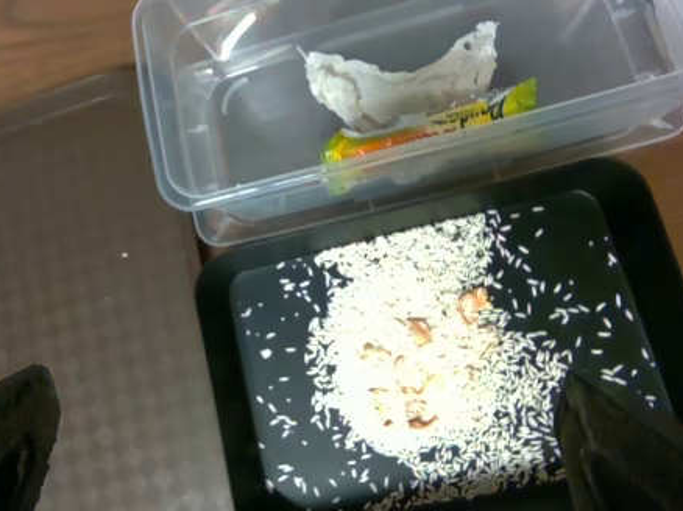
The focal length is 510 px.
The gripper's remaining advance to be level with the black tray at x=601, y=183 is 22.3 cm.
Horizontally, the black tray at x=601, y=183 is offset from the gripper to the right.
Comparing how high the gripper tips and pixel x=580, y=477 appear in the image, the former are higher.
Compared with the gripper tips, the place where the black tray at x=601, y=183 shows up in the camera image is higher.
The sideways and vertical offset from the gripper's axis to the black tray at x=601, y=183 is 18.5 cm to the right and 3.2 cm down.
